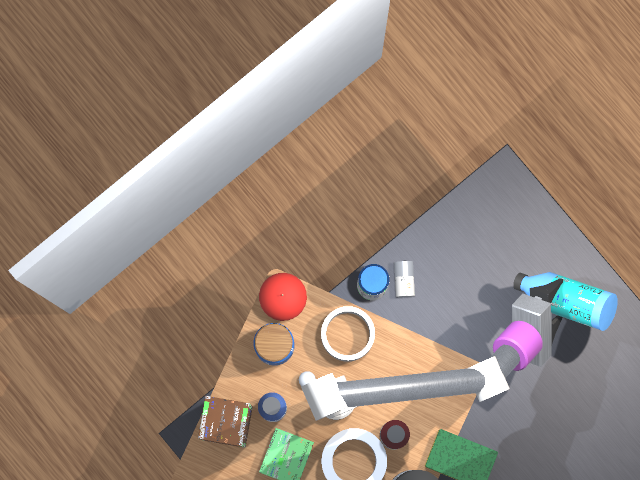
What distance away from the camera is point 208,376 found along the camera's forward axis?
4.73 metres

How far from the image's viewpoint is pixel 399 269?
13.470ft

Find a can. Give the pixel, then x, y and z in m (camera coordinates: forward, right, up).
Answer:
(373,282), at (4.000, 0.091, -0.072)

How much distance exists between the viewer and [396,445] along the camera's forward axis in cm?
401.7

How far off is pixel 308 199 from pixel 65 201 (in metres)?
0.49

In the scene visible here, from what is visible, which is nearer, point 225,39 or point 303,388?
point 303,388

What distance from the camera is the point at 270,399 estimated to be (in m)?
3.97

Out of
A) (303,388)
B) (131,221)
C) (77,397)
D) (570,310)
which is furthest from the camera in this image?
(77,397)

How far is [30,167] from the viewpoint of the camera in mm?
4771

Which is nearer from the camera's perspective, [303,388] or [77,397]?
[303,388]

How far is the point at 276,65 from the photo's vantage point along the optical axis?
12.886 feet

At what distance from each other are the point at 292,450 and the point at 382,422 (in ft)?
0.55

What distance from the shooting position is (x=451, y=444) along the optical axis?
13.353 feet

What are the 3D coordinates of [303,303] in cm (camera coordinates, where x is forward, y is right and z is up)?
(407.4, -2.8, -11.0)

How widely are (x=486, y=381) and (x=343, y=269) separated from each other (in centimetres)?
101.7

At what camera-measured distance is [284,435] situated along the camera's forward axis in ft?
13.38

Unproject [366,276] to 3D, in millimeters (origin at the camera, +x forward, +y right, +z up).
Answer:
(4001, 79, -62)

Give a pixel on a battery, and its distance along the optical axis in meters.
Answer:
[404, 279], 4.102 meters

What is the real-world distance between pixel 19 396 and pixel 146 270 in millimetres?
358
